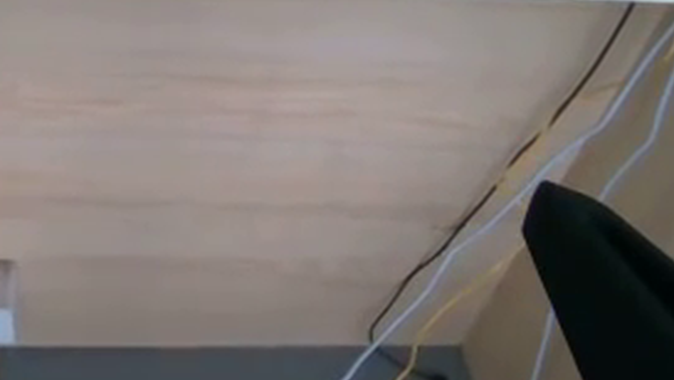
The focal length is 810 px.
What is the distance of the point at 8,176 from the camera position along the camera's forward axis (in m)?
0.917

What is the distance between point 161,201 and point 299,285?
26.1 centimetres

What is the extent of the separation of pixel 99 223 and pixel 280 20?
1.137ft

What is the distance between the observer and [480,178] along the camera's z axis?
3.560ft

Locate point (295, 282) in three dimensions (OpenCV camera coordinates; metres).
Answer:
(-0.059, 0.130, 1.162)

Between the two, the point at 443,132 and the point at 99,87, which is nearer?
the point at 99,87

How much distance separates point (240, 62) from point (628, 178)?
45.5 cm

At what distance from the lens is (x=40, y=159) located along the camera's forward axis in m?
0.910

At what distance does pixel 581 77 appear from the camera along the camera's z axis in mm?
996

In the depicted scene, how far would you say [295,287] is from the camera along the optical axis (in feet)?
3.842

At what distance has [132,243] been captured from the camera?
104.2 centimetres

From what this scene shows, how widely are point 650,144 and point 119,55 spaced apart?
574 millimetres

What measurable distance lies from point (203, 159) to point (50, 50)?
0.228 metres

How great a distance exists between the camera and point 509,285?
1.224 metres

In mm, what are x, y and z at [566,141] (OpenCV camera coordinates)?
(256, -52, 1041)

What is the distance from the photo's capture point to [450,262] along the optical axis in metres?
1.183

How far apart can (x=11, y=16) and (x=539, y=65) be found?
1.847 ft

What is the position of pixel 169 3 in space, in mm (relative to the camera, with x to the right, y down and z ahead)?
(-165, -183, 815)

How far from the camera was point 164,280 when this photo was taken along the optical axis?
1103 millimetres
